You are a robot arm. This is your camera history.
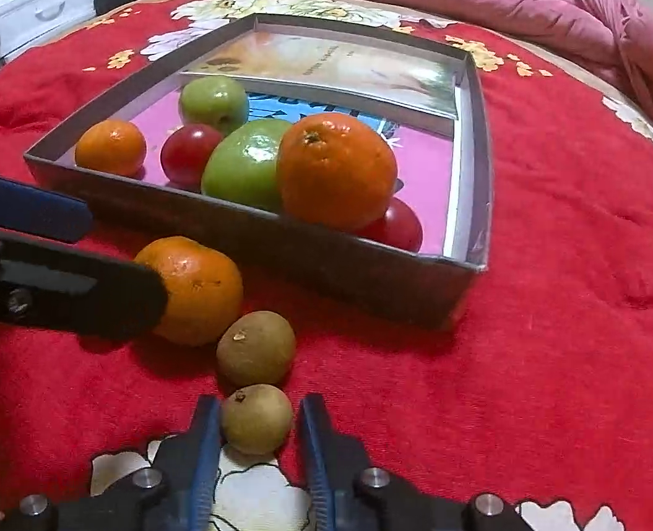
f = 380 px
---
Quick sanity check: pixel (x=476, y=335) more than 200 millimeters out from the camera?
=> No.
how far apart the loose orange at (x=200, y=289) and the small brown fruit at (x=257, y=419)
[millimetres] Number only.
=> 44
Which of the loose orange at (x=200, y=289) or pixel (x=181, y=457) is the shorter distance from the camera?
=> pixel (x=181, y=457)
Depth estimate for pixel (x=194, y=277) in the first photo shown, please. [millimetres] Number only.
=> 114
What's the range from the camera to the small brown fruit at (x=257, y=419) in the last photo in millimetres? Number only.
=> 103
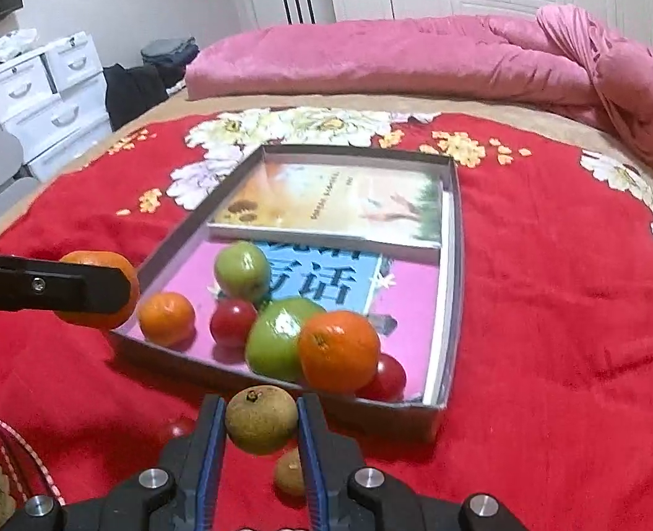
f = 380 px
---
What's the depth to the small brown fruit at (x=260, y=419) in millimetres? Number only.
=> 103
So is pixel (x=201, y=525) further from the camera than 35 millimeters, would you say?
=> Yes.
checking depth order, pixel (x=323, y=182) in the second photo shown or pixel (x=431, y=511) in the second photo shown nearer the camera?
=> pixel (x=431, y=511) in the second photo shown
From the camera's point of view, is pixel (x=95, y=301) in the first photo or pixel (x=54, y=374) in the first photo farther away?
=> pixel (x=54, y=374) in the first photo
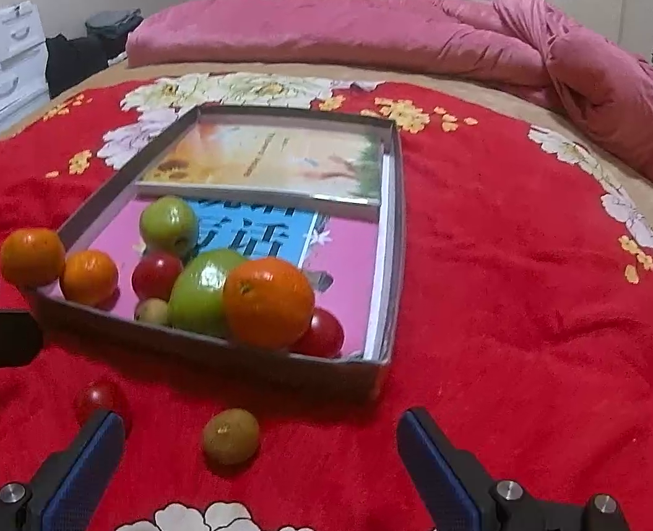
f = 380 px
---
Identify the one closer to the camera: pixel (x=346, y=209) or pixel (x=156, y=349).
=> pixel (x=156, y=349)
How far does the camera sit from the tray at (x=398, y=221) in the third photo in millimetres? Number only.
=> 253
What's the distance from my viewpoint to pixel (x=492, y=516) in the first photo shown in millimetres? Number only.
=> 63
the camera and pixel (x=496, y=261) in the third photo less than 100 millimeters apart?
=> No.
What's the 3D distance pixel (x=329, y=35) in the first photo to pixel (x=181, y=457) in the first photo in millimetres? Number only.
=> 383
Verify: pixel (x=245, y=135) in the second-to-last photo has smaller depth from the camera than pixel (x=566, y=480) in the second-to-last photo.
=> No.
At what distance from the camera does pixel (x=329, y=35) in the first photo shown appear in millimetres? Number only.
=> 335
